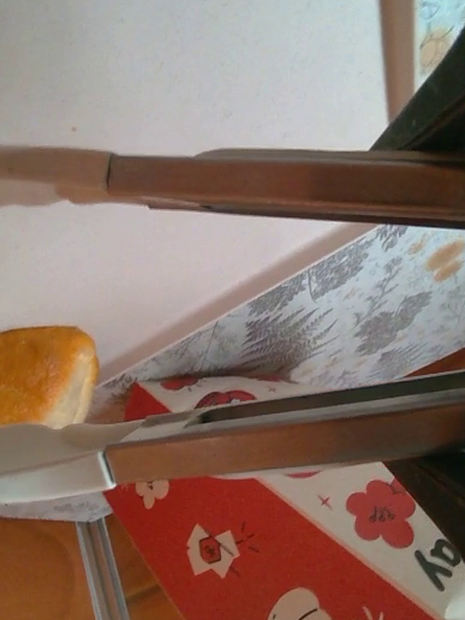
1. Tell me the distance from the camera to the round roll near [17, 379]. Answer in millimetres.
245 millimeters.
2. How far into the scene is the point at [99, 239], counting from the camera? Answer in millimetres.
Roughly 226 millimeters.
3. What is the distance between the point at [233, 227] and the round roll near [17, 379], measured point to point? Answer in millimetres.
About 141 millimeters, straight-line.
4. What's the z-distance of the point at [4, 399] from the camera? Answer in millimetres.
I'd estimate 241 millimeters.
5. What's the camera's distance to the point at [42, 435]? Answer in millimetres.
93 millimeters.
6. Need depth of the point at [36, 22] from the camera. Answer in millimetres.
About 139 millimeters from the camera.
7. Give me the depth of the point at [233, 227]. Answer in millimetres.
258 millimeters or so.
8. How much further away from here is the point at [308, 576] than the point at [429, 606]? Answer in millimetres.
I'd say 40 millimeters.
